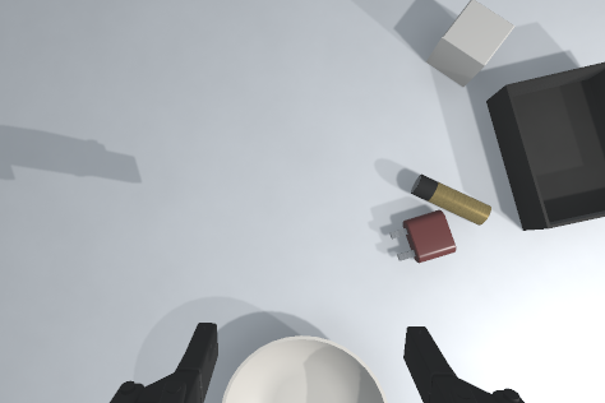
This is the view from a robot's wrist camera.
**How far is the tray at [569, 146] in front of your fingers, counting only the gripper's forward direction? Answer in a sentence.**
It's 225 millimeters.

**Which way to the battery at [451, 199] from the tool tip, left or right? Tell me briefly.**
The battery at [451, 199]? right.

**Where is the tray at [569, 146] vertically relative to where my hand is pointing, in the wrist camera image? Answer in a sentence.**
I'd say 63 millimeters up.

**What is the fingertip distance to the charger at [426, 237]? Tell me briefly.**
218 millimeters from the fingertips.

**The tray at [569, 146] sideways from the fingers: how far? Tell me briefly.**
About 261 millimeters right.

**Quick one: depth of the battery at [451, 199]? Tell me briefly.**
333 millimeters from the camera.

